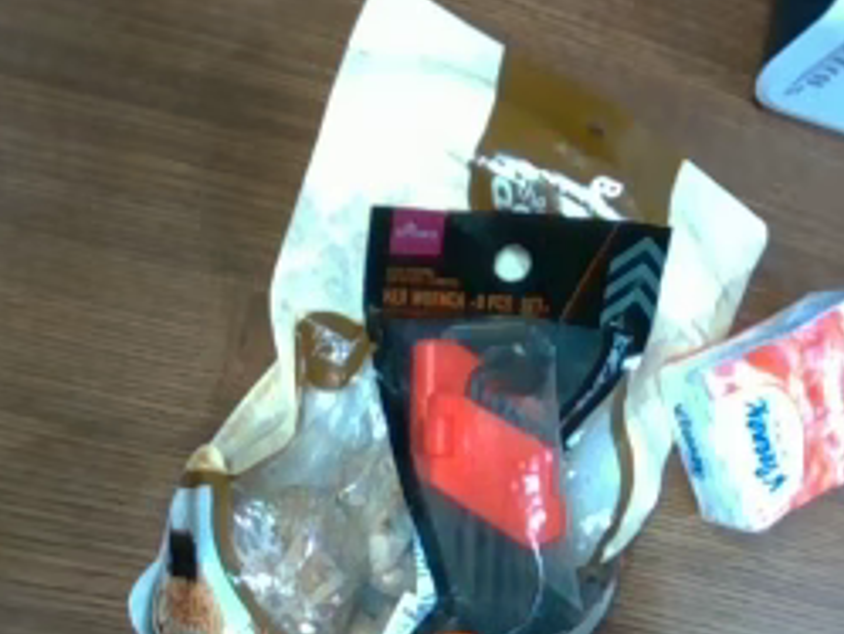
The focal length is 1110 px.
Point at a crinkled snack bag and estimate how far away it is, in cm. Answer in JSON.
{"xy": [283, 598], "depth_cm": 28.8}
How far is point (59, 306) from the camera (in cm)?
30.9
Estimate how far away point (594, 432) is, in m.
0.332
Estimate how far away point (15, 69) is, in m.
0.308
